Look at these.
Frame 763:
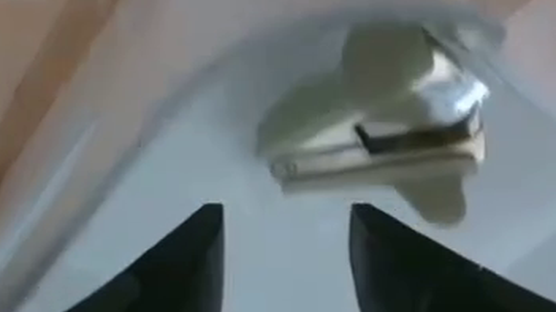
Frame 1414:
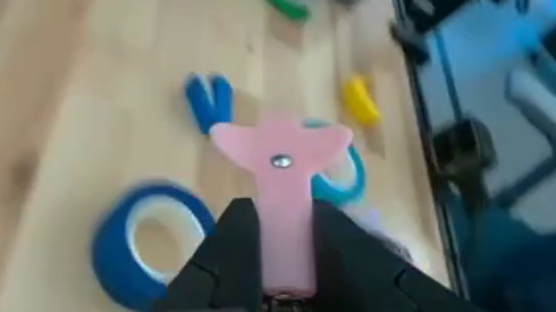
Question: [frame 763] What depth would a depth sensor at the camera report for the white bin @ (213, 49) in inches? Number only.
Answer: 5.1

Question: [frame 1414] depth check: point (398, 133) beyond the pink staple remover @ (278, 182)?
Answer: Yep

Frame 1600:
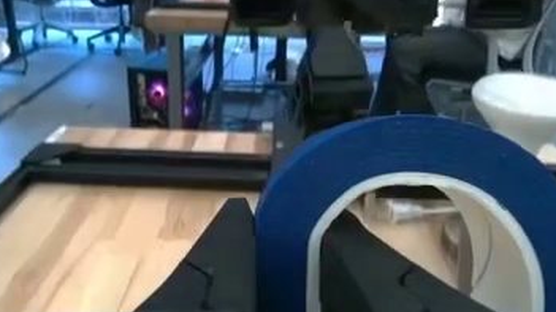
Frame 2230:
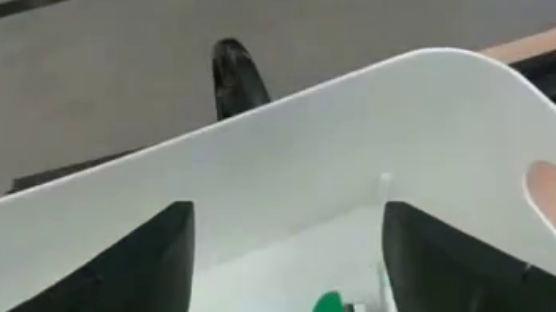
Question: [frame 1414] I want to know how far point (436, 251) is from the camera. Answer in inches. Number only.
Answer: 16.9

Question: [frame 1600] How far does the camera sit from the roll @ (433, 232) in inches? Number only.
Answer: 22.2

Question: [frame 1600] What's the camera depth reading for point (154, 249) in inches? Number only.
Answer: 20.1

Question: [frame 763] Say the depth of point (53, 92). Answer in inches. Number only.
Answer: 5.1

